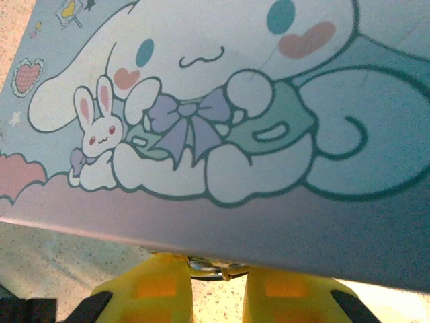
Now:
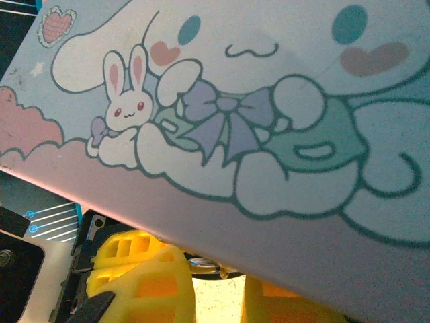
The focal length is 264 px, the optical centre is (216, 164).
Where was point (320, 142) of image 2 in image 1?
moved
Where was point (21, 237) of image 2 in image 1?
out of view
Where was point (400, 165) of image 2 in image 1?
moved
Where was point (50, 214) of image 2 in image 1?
out of view
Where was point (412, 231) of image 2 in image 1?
moved
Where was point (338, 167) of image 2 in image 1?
moved
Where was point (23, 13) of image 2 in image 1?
out of view
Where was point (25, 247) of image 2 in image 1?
out of view
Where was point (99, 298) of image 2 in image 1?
on the gripper
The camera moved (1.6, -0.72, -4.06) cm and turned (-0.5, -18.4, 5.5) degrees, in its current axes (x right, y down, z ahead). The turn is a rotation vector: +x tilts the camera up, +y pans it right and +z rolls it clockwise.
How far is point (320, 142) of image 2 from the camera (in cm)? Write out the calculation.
Match in image 1: it moved, so can't triangulate
Depth by eye ~ 5.3 cm
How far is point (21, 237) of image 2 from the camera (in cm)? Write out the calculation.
Match in image 1: out of view, so can't triangulate
Depth by eye ~ 14.6 cm
